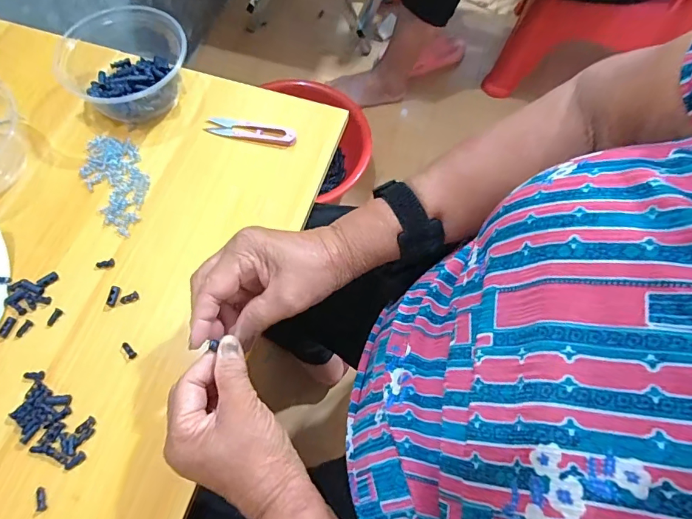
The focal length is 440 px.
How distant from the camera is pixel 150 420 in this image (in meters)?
0.356

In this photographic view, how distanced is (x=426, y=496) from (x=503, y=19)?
1.386 meters

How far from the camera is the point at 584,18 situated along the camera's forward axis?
0.965 m

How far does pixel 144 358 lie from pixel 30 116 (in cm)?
33.0

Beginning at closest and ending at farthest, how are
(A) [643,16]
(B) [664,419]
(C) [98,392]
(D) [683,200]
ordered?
(B) [664,419] → (D) [683,200] → (C) [98,392] → (A) [643,16]

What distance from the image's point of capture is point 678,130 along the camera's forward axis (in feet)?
0.771

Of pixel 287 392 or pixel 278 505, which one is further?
pixel 287 392

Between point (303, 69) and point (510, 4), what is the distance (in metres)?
0.684

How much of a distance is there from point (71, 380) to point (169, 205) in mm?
188

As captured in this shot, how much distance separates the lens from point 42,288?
1.284 ft

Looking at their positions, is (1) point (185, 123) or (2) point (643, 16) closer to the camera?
(1) point (185, 123)

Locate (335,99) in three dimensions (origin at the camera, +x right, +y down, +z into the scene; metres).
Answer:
(-0.027, -0.368, 1.001)

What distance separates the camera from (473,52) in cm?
120.9

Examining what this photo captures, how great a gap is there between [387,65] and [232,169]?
79.9 cm

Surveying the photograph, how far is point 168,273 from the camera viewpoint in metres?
0.411

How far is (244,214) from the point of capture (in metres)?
0.446

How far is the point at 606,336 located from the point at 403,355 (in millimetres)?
132

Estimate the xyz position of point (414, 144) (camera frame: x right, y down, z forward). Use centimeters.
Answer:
(17.1, -29.7, 113.7)

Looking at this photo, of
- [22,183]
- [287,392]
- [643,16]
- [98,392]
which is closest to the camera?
[98,392]

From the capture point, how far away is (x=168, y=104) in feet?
1.548

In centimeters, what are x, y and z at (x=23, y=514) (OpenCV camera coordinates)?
(-25.2, 19.9, 32.2)

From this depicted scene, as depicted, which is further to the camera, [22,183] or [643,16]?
[643,16]

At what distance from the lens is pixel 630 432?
16.4 centimetres
